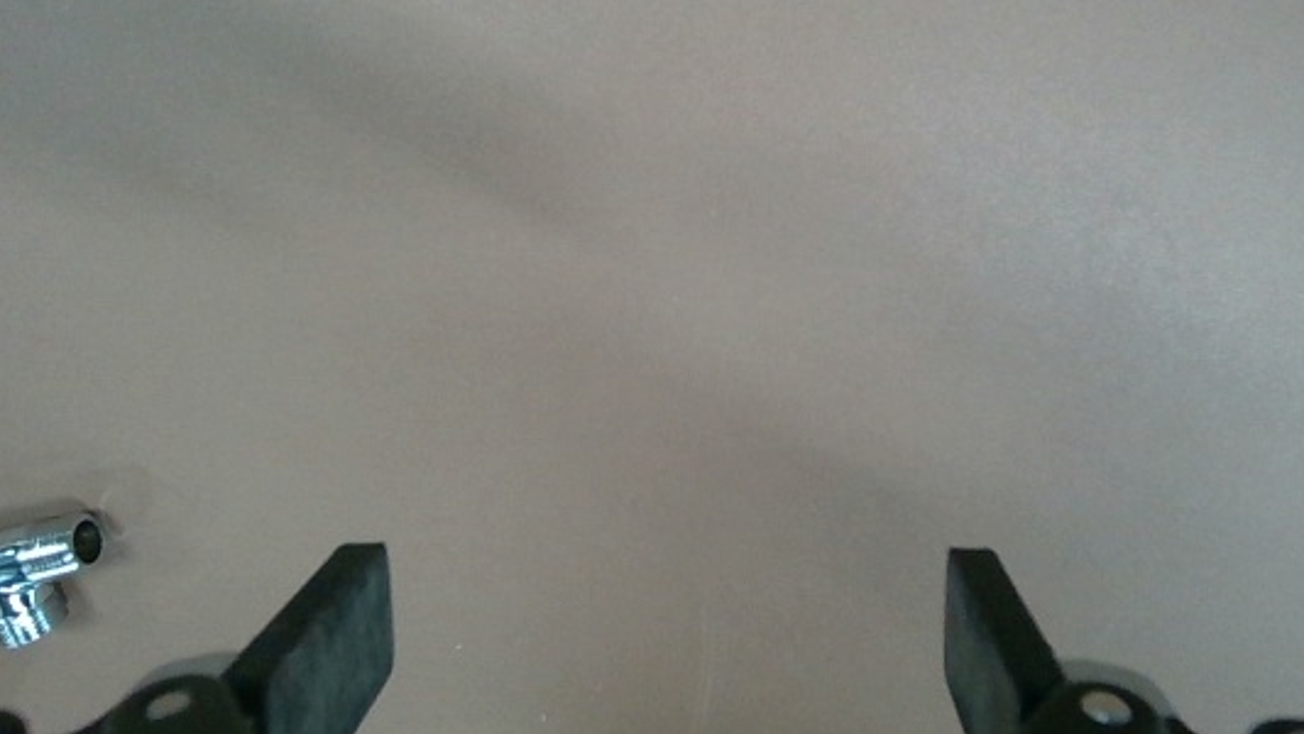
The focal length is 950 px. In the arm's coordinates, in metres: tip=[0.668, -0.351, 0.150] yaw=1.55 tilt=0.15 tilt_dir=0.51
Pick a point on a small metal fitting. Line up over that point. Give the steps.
Small metal fitting: at (11, 573)
Spot straight below the gripper: (660, 332)
Offset right in the image ≈ -0.209 m
Offset up in the image ≈ -0.067 m
Image right, in the arm's axes = (cos(yaw), sin(yaw)) = (cos(1.55), sin(1.55)) = (0.021, 1.000)
Image up, in the arm's axes = (-sin(yaw), cos(yaw)) = (-1.000, 0.021)
Move = offset right × image right + offset up × image up = -0.209 × (0.021, 1.000) + (-0.067) × (-1.000, 0.021) = (0.063, -0.210) m
New position = tip + move = (0.668, -0.351) + (0.063, -0.210) = (0.731, -0.561) m
Distance to move = √(0.063² + (-0.210)²) = 0.219 m
Lined up before moving (within 0.02 m)? 0.219 ≥ 0.02, so no
